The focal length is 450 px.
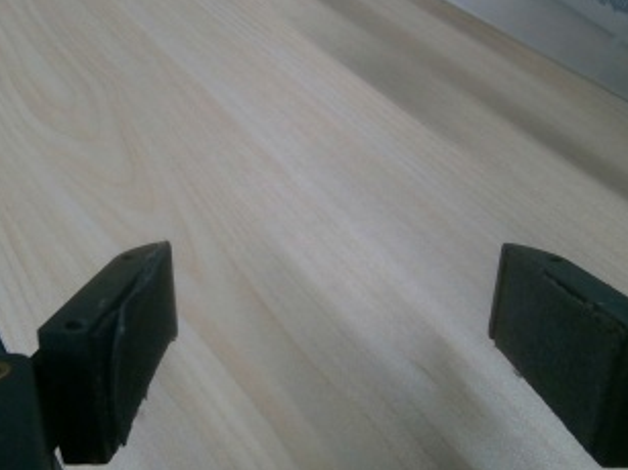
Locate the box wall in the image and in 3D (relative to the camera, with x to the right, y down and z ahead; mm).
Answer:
[577,45], at (98, -70, 169)

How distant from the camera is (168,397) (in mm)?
131

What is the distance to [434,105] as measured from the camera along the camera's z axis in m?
0.17

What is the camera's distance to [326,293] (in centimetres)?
14.2

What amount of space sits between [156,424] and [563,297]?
11.1cm

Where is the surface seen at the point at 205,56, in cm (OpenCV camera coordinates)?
(-4.8, -7.8, 19.2)

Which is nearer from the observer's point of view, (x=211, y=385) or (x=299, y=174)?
(x=211, y=385)

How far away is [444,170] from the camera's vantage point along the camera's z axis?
158 mm

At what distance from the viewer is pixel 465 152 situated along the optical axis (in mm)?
161

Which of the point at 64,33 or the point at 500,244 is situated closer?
the point at 500,244

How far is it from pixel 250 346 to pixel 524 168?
4.33 inches

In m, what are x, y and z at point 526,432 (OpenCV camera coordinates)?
(0.057, 0.053, 0.121)

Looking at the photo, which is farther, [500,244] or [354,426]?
[500,244]

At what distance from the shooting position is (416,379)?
0.13 m

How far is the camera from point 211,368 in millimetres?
133

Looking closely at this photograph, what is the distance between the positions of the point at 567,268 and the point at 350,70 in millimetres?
126

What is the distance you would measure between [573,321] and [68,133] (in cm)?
18.7

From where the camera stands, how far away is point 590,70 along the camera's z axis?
169 mm
